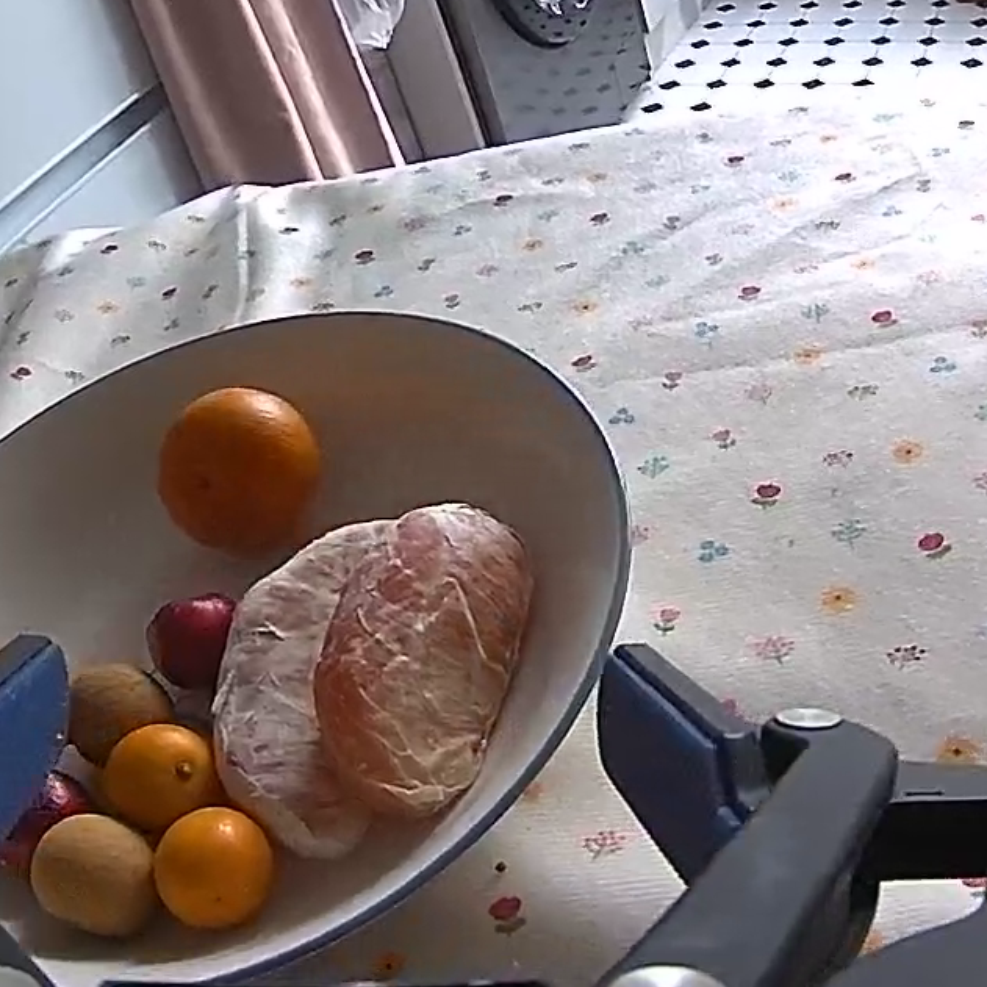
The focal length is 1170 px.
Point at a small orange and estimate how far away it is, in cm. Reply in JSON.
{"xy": [236, 466], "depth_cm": 29.8}
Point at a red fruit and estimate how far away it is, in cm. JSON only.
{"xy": [185, 635], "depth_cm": 26.4}
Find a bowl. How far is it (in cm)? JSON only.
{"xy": [55, 537], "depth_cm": 32.7}
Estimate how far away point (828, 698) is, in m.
0.217
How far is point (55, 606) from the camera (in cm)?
31.6
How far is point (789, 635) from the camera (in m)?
0.235
